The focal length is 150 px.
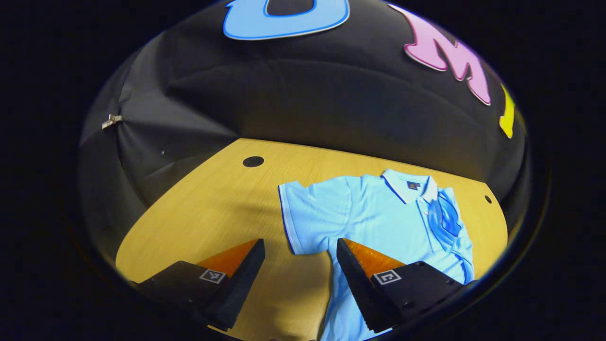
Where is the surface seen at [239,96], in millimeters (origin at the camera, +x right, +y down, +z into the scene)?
(-174, -229, 324)

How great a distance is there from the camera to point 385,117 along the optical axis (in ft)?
0.99

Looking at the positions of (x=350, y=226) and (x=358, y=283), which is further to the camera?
(x=350, y=226)

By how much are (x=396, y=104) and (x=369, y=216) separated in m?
0.28

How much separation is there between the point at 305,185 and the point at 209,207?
188 millimetres

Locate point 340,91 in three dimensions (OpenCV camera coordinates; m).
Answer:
(0.073, -0.200, 0.277)

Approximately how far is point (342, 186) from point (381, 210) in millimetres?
95

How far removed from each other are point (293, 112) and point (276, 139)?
125 mm

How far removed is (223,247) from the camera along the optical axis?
0.549 ft

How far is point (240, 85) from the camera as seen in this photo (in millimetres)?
295

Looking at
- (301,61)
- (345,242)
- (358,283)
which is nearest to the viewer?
(358,283)

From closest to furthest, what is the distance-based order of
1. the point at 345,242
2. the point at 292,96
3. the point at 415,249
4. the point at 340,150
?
the point at 345,242 < the point at 415,249 < the point at 292,96 < the point at 340,150

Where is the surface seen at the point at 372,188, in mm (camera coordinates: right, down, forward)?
(142, 34, 305)

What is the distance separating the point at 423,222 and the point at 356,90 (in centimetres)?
32.9

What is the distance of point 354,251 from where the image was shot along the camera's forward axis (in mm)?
114

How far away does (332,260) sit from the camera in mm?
169

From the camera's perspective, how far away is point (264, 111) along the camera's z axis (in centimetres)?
36.3

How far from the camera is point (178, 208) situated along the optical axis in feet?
0.68

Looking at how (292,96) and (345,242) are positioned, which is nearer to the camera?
(345,242)

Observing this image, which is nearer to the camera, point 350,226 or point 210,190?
point 350,226

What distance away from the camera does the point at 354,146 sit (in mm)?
407

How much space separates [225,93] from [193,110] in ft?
0.48

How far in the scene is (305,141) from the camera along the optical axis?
1.432ft
